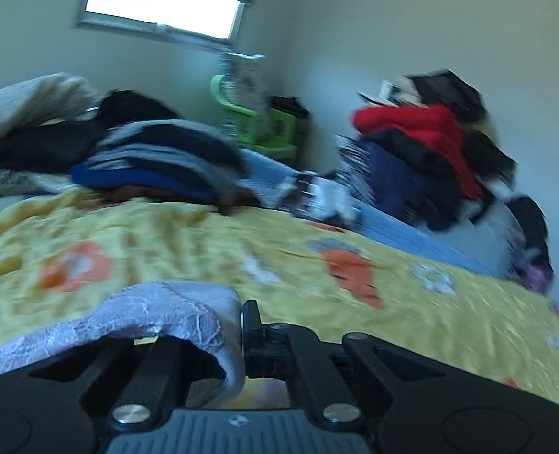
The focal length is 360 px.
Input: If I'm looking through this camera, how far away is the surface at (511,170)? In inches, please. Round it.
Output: 68 in
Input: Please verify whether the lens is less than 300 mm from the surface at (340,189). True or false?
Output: False
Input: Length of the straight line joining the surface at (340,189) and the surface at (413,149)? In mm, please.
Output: 809 mm
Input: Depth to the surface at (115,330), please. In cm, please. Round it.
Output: 9 cm
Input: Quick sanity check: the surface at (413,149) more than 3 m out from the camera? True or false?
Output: False
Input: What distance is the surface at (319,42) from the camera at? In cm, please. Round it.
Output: 246 cm
